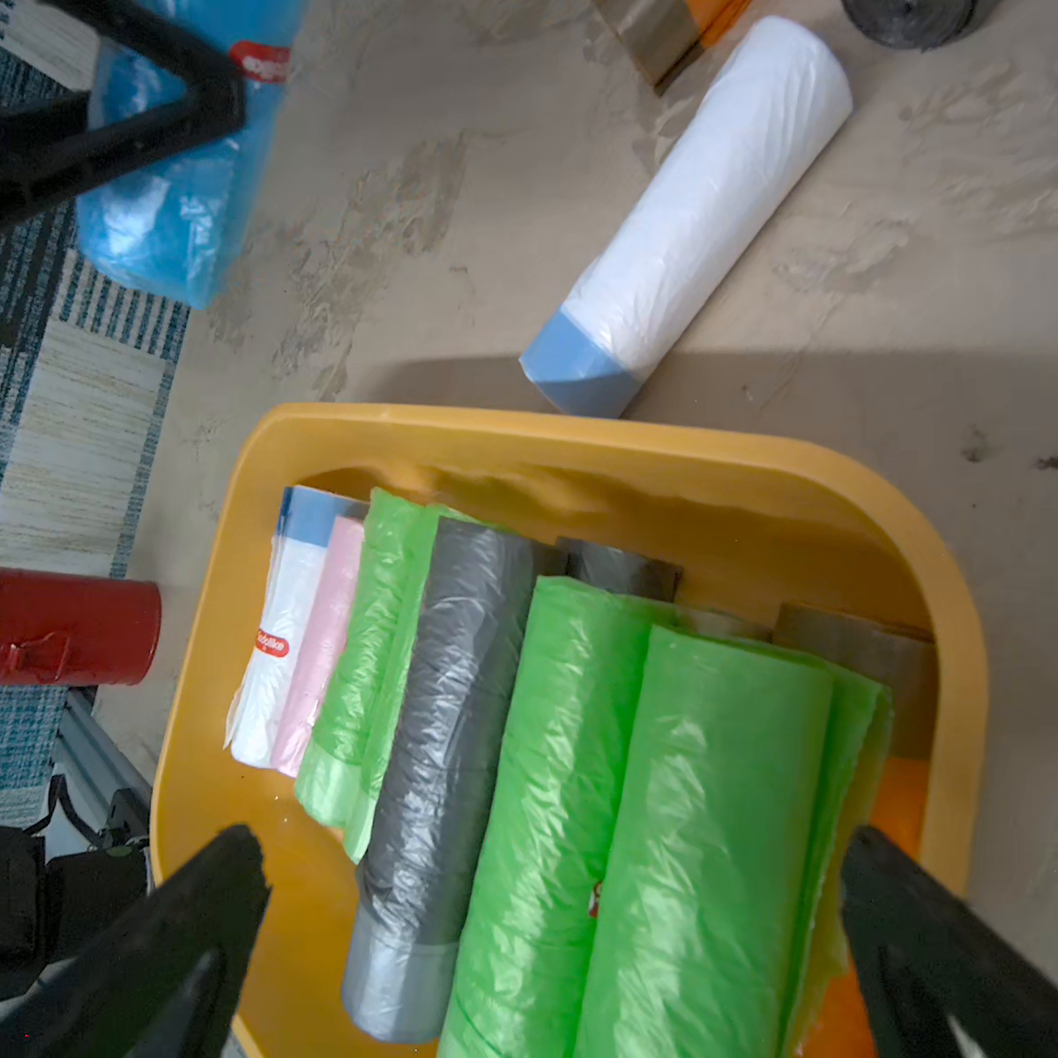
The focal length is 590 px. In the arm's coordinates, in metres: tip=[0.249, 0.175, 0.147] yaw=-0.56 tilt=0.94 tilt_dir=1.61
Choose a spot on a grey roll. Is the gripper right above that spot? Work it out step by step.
Grey roll: at (486, 563)
Where the gripper would land: (685, 820)
Gap right in the picture ≈ -0.066 m
Gap up in the picture ≈ 0.062 m
Picture right, in the arm's axes = (cos(yaw), sin(yaw)) = (cos(-0.56), sin(-0.56)) = (0.847, -0.531)
Picture up, in the arm's axes = (-sin(yaw), cos(yaw)) = (0.531, 0.847)
Move = gap right · picture right + gap up · picture up = -0.066 · (0.847, -0.531) + 0.062 · (0.531, 0.847) = (-0.023, 0.088) m
Goal = tip + move = (0.249, 0.175) + (-0.023, 0.088) = (0.226, 0.263) m
Distance to move = √((-0.023)² + 0.088²) = 0.091 m
Lined up (within 0.02 m)? 0.091 ≥ 0.02, so no
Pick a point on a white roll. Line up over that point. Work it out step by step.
White roll: at (780, 100)
Where the gripper would land: (685, 820)
Gap right in the picture ≈ 0.027 m
Gap up in the picture ≈ 0.214 m
Picture right, in the arm's axes = (cos(yaw), sin(yaw)) = (cos(-0.56), sin(-0.56)) = (0.847, -0.531)
Picture up, in the arm's axes = (-sin(yaw), cos(yaw)) = (0.531, 0.847)
Move = gap right · picture right + gap up · picture up = 0.027 · (0.847, -0.531) + 0.214 · (0.531, 0.847) = (0.137, 0.167) m
Goal = tip + move = (0.249, 0.175) + (0.137, 0.167) = (0.386, 0.342) m
Distance to move = √(0.137² + 0.167²) = 0.216 m
Already lined up (within 0.02 m)? 0.216 ≥ 0.02, so no
